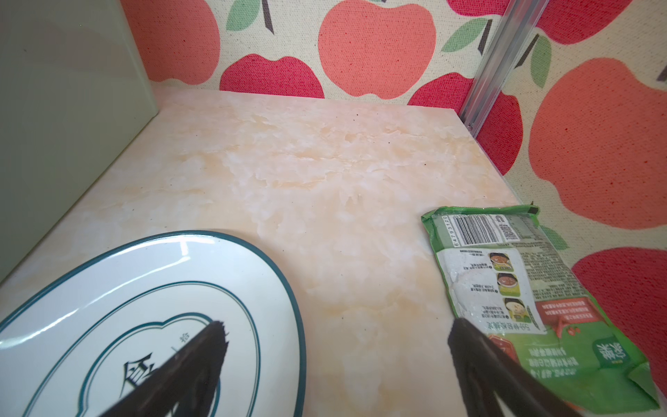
Input: Estimate how far from the lens the white plate seen at (126, 285) is.
A) 16.4 centimeters
B) 103.0 centimeters
C) 55.9 centimeters
D) 30.3 centimeters
Output: A
Input: Any idea how far the spot at (323, 224) is from the green packet seen at (523, 307)?
A) 17.1 centimeters
B) 27.2 centimeters
Output: A
Input: From the camera, how far is the green packet seen at (523, 307)?
A) 10.3 centimeters
B) 17.8 centimeters
Output: B
Input: If I'm looking through this camera, how far away is the spot at (508, 166)?
A) 37.4 centimeters
B) 58.6 centimeters
Output: A
Input: What is the depth value of the spot at (70, 286)?
A) 44.8 centimeters
B) 8.9 centimeters
C) 15.3 centimeters
D) 26.2 centimeters
Output: C
Input: Distance from camera: which is greater, the spot at (428, 130) or the spot at (323, 224)?
A) the spot at (323, 224)
B) the spot at (428, 130)
Output: B
Input: Depth of the spot at (71, 49) from the viewer?
A) 19.9 centimeters
B) 35.1 centimeters
Output: A
Input: is the camera less than 11 centimeters away from the spot at (178, 332)
A) No
B) Yes
Output: A
